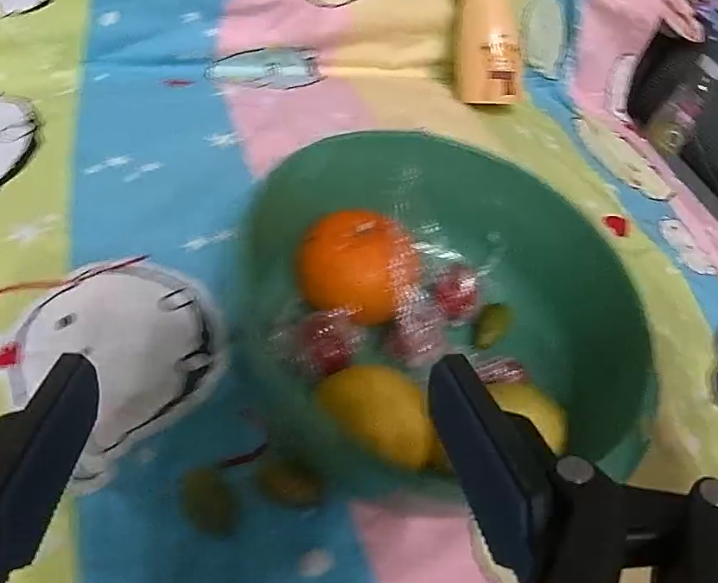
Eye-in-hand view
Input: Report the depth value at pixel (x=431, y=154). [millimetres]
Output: 293 millimetres.
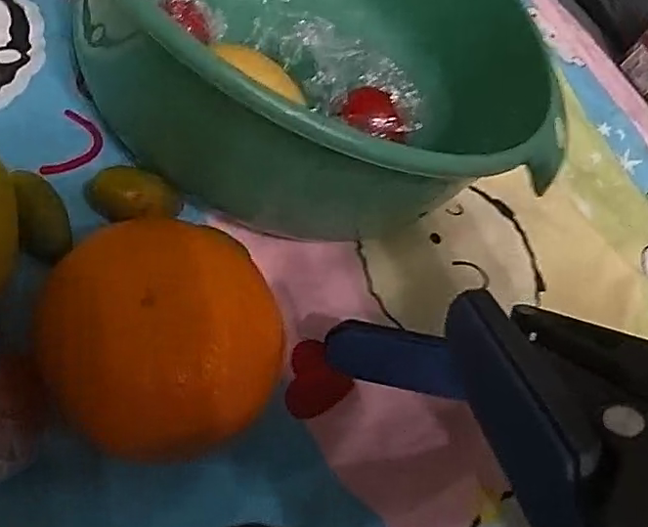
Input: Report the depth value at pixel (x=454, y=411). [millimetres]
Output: 213 millimetres.
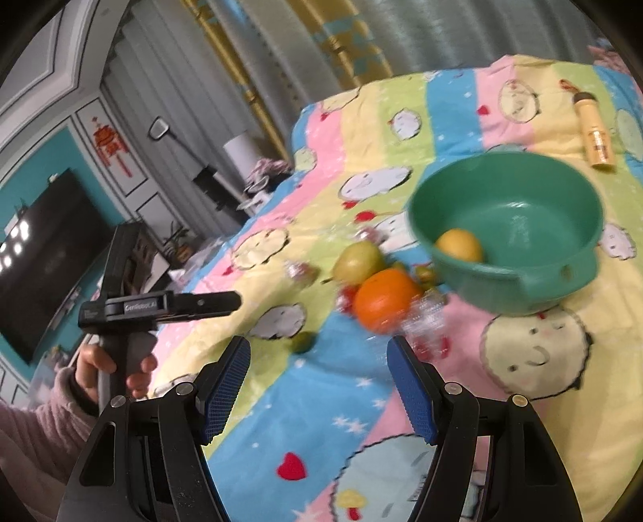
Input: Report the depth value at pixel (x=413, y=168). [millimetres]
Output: 463 millimetres.
